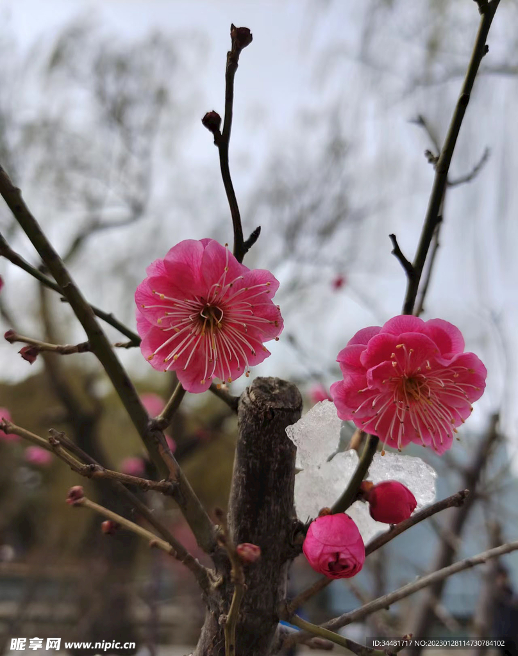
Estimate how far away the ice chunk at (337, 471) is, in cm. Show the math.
Opposite edges: (288, 426), (420, 509)
Actual span ≈ 3.2 cm
Span in the image = sqrt((420 - 288)^2 + (509 - 426)^2) = 156 px
Focal length ≈ 880 px
Distance = focal length * actual span / span in the image = 880 * 3.2 / 156 = 18.1 cm
